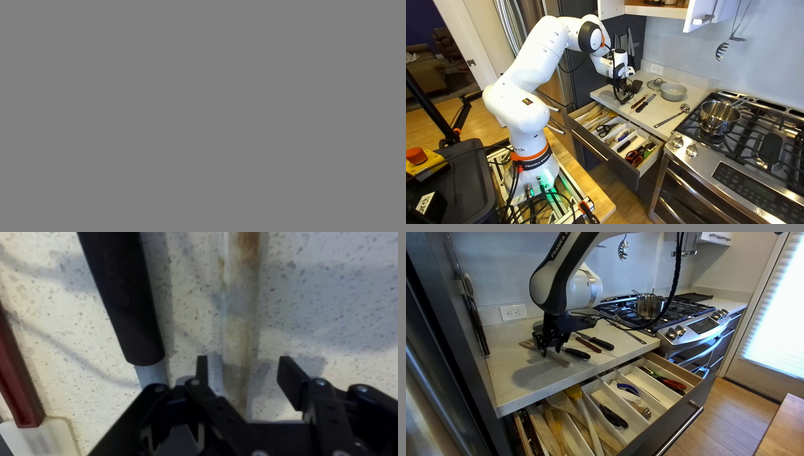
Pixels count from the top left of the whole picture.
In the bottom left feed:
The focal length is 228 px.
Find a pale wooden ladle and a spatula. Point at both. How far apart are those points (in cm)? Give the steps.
Pale wooden ladle: pixel (239, 322), depth ~ 14.7 cm
Spatula: pixel (124, 303), depth ~ 12.0 cm
Difference across the image ~ 6.5 cm
Depth difference = 14.7 - 12.0 = 2.7 cm
Distance = sqrt(difference across the image**2 + depth difference**2) = sqrt(6.5**2 + 2.7**2) = 7.0 cm
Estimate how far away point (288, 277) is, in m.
0.144
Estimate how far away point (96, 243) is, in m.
0.102
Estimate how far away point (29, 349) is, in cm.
15.2
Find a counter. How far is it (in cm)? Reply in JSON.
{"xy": [357, 251], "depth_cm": 13.9}
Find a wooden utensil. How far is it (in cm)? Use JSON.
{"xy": [238, 335], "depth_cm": 15.3}
